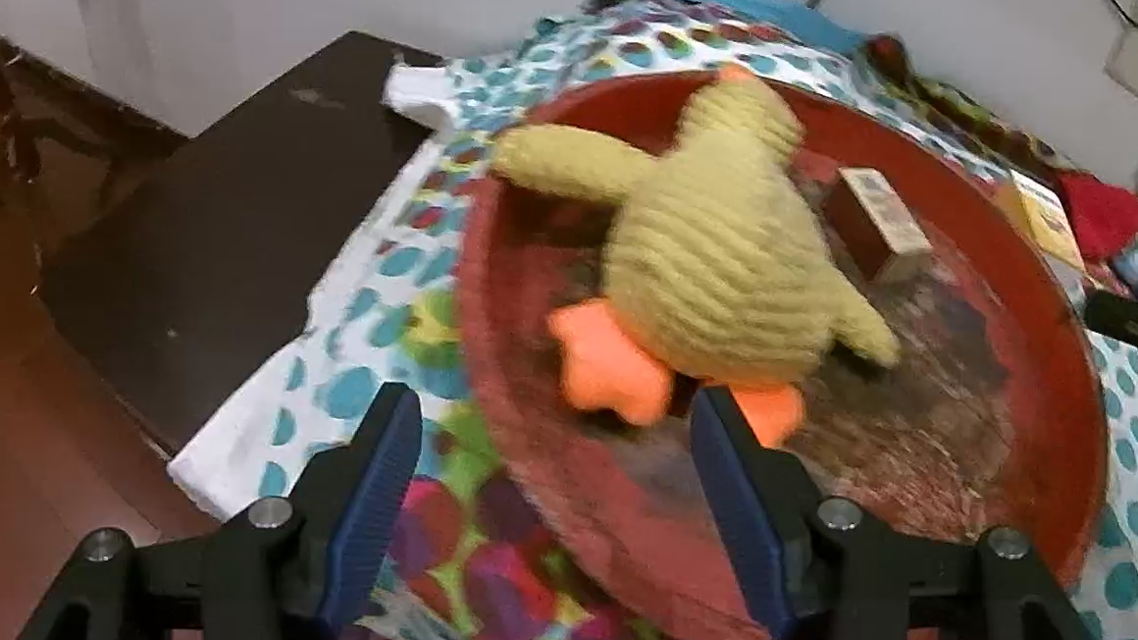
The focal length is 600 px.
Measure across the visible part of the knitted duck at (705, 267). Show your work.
Real span ≈ 10.3 cm
Edges: (550, 316), (821, 231)
Apparent span = √((821 - 550)² + (316 - 231)²) = 284 px
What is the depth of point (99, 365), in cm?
33.5
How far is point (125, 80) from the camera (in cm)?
104.3
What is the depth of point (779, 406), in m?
0.206
